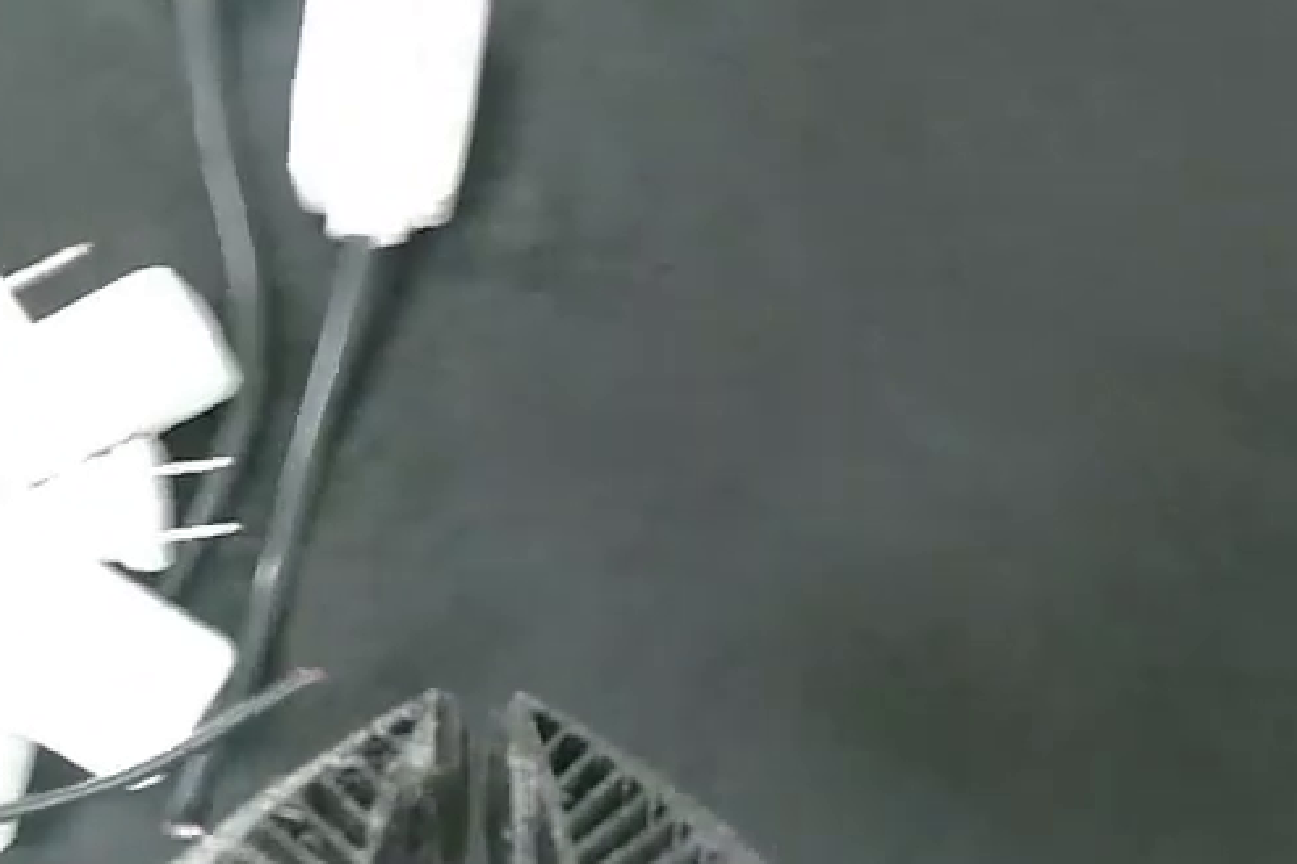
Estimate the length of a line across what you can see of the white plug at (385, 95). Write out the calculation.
True span: about 3.4 cm
Opposite edges: (296, 83), (472, 108)
Span in pixels = sqrt((472 - 296)^2 + (108 - 83)^2) = 178 px
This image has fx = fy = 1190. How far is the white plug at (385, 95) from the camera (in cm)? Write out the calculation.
Depth = focal length * true span / span in pixels = 1190 * 3.4 / 178 = 22.7 cm
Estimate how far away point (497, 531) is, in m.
0.24
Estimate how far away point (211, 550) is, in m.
0.23
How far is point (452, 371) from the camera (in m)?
0.24
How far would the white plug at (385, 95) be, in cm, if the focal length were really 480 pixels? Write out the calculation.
Depth = focal length * true span / span in pixels = 480 * 3.4 / 178 = 9.2 cm
